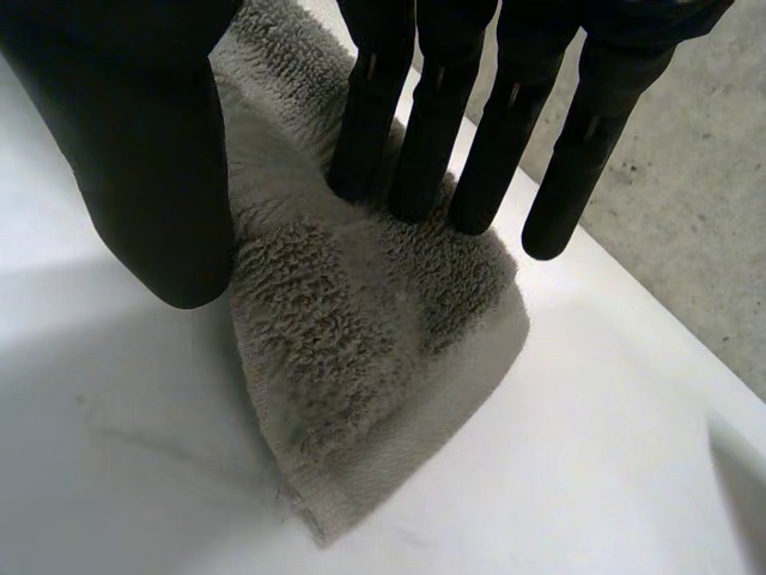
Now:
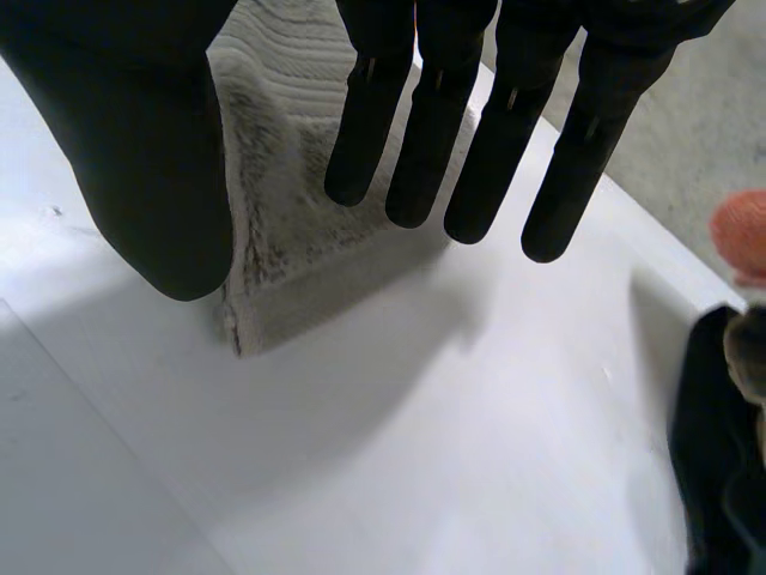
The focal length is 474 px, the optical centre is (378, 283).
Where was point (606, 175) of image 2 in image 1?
[653, 297]
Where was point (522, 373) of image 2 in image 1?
out of view
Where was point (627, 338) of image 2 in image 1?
[725, 527]
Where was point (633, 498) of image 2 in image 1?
out of view
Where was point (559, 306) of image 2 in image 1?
[648, 487]
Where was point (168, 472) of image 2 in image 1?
out of view
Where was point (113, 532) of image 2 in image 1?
out of view
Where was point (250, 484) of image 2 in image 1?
out of view
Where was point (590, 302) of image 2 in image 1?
[677, 476]
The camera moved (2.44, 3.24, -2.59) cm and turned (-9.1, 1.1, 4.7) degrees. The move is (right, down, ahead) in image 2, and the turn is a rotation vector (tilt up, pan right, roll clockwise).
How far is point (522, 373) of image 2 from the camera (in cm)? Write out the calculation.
Match in image 1: out of view, so can't triangulate
Depth by eye: about 18.2 cm
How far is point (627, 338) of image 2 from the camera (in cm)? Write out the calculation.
Match in image 1: (725, 527)
Lens distortion: small
Corrected for the turn = (725, 527) rotated by (9.1, -1.1, -4.7) degrees = (706, 410)
Parallax in x = 706 - 627 = 79 px
Pixels from centre = 706 - 378 = 328 px
Depth = (focal length * move right - pixels from centre * move ahead) / parallax = (474 * 2.44 - 328 * (-2.59)) / 79 = (1156.56 - (-849.52)) / 79 = 2006.08 / 79 = 25.4 cm
